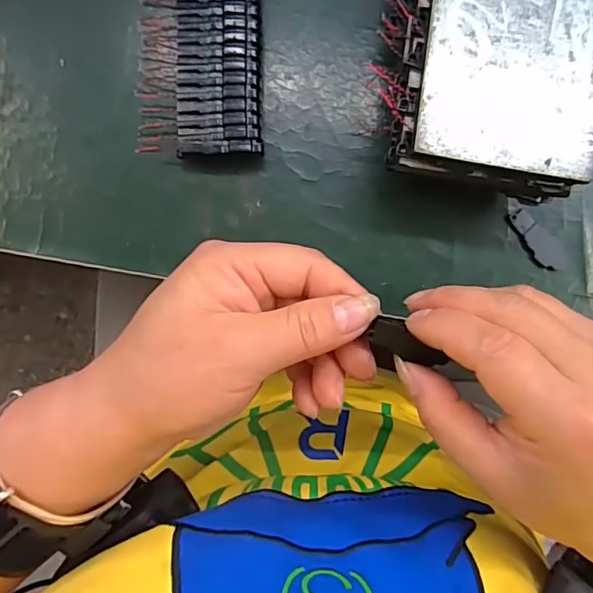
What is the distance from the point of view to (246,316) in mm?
194

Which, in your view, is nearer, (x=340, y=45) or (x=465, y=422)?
(x=465, y=422)

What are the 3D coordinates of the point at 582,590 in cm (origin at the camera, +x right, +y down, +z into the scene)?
(13.1, 13.4, 21.7)

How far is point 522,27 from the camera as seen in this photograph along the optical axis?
8.00 inches

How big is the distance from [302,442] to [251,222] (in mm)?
137

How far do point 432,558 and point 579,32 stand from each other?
0.781 ft

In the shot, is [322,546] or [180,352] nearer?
[180,352]

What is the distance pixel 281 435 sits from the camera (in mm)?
317

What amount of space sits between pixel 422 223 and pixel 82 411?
176 millimetres

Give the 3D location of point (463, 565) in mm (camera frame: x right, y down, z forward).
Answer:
(75, 119, 220)

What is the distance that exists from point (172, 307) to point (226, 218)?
8.1cm

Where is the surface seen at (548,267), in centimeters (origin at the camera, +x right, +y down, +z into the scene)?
(13.8, -1.6, 26.1)

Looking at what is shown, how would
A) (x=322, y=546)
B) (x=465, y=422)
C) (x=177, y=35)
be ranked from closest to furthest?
(x=465, y=422) → (x=322, y=546) → (x=177, y=35)

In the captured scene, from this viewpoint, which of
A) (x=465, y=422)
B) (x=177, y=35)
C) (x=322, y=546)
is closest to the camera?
(x=465, y=422)

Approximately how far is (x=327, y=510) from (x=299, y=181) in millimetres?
160

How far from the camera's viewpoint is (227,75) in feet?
0.815

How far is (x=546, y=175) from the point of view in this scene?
0.206 meters

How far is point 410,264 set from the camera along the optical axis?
264 mm

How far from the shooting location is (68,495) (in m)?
0.216

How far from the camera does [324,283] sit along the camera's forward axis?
0.208 m

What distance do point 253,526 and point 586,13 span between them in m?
0.262

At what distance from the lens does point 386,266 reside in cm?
26.4

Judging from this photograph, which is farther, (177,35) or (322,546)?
(177,35)
